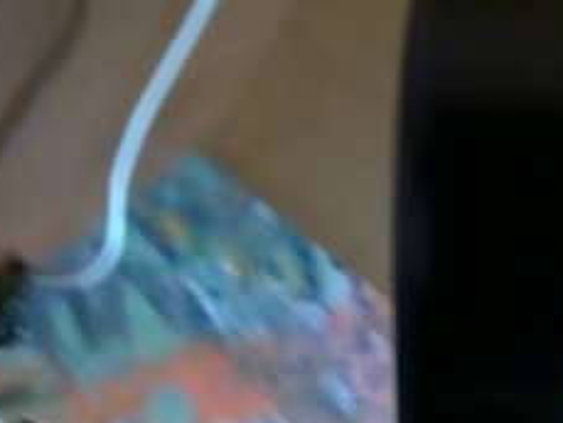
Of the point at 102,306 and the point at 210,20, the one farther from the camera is the point at 102,306.
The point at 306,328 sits 113.7 cm from the camera.
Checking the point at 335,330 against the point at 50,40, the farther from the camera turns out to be the point at 335,330.
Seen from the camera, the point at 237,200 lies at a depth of 108.5 cm.
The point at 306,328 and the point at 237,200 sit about 20.7 cm from each other.
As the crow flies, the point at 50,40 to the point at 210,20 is 25.1 cm.
